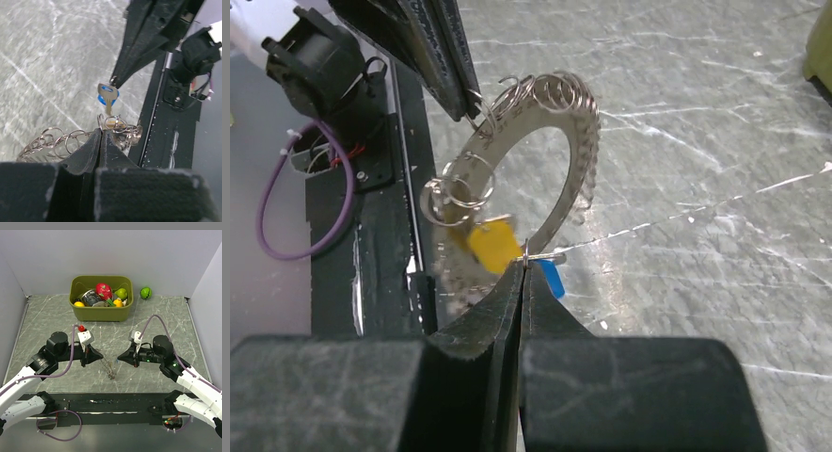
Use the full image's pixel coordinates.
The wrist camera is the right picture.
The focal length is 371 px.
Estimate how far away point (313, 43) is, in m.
0.366
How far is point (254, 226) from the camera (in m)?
0.448
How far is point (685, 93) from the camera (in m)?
0.454
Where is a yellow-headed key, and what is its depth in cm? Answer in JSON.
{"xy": [492, 242], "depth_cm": 18.1}
